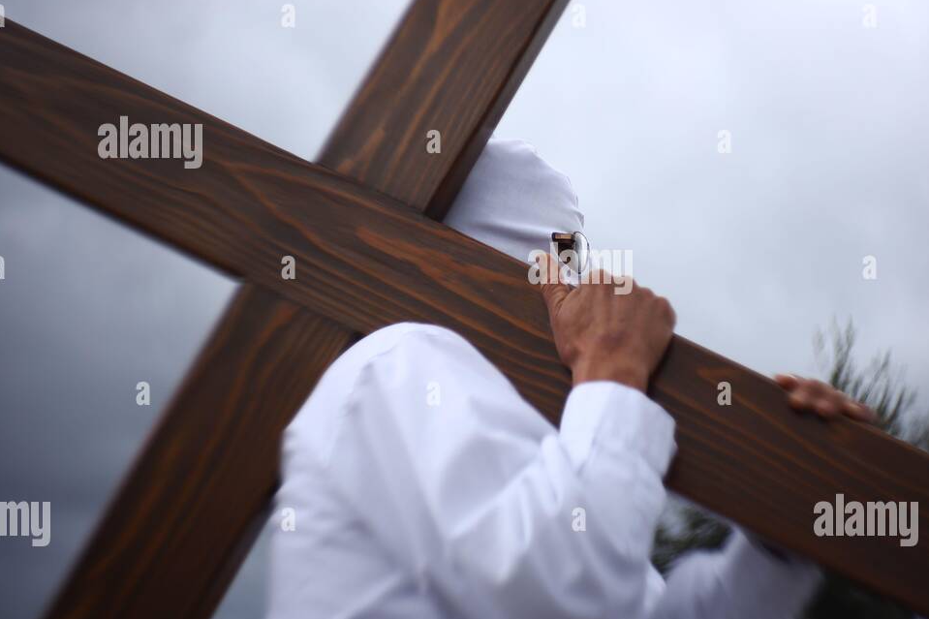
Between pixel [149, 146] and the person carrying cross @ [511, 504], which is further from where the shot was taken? Pixel [149, 146].
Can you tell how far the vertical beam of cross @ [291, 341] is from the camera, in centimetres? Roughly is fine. Approx. 92 cm.
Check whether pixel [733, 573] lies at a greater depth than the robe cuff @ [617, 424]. Yes.
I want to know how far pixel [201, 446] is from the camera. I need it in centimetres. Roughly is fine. Approx. 89 cm.
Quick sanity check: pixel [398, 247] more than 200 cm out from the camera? No.
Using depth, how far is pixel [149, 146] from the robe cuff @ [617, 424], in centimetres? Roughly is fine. Approx. 47 cm.
